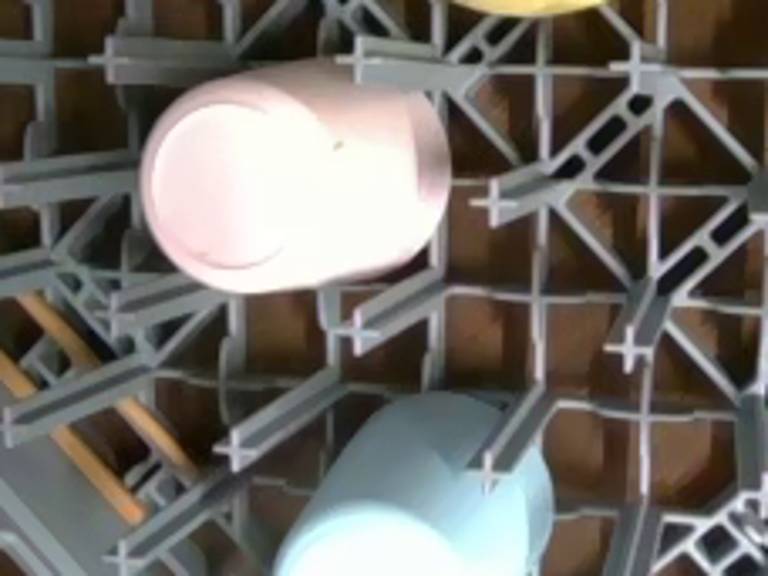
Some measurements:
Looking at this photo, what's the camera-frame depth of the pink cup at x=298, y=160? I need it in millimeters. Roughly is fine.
288
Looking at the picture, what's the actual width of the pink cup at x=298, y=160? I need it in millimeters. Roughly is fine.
61
